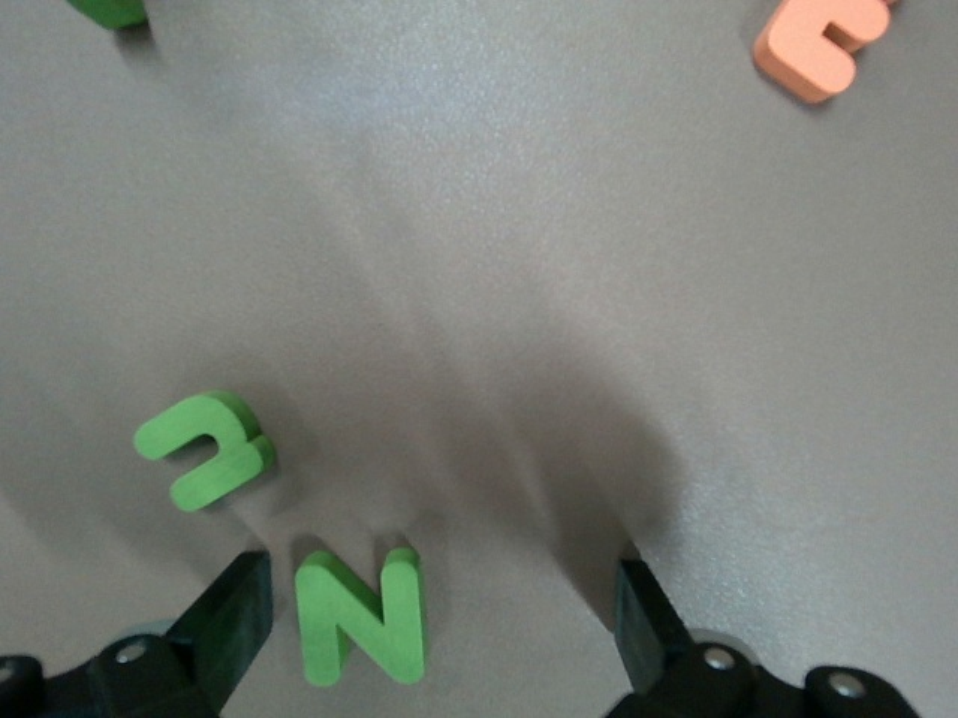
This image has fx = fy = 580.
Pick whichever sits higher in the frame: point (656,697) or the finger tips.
the finger tips

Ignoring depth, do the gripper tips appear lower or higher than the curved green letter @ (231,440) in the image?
lower

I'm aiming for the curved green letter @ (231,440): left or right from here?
left

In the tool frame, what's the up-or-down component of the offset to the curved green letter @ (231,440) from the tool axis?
up 4.7 centimetres

